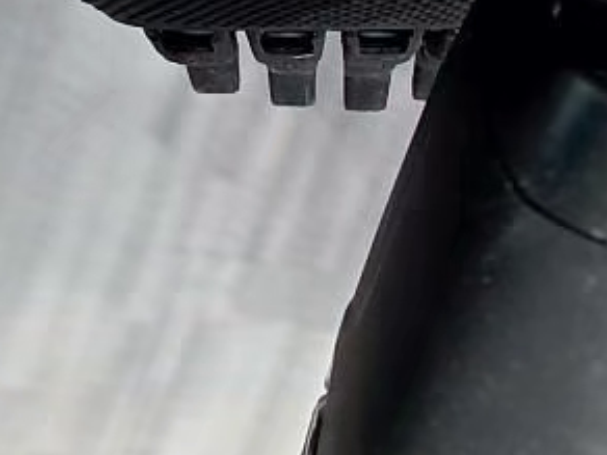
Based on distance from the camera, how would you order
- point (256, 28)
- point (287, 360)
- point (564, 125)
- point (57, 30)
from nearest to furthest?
1. point (564, 125)
2. point (256, 28)
3. point (57, 30)
4. point (287, 360)

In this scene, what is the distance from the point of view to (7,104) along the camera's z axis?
1.864 ft

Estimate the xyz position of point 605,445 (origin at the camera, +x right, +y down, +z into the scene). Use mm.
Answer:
(31, 22, 66)

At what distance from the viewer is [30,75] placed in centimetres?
56.7

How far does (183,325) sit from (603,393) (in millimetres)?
759

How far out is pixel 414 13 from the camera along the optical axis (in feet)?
0.298

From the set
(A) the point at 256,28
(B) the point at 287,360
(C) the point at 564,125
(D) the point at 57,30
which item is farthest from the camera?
(B) the point at 287,360

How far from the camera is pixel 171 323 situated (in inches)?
30.90

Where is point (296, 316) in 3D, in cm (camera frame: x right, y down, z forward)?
(-0.7, 12.4, 90.6)

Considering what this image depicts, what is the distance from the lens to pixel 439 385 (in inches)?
2.62

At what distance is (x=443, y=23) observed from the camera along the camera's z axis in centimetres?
10.0

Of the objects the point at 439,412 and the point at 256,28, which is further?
the point at 256,28

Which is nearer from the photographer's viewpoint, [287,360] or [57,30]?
[57,30]

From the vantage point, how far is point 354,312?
7.8cm

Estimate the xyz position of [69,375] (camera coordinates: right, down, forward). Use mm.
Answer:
(-254, 159, 735)

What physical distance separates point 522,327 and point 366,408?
21 mm

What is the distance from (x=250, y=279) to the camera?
2.708ft

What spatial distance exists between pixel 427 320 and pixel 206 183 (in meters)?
0.671

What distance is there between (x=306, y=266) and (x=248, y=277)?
93 mm

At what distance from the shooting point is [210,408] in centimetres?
88.7

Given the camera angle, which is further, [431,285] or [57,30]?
[57,30]

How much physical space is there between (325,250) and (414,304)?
819 millimetres
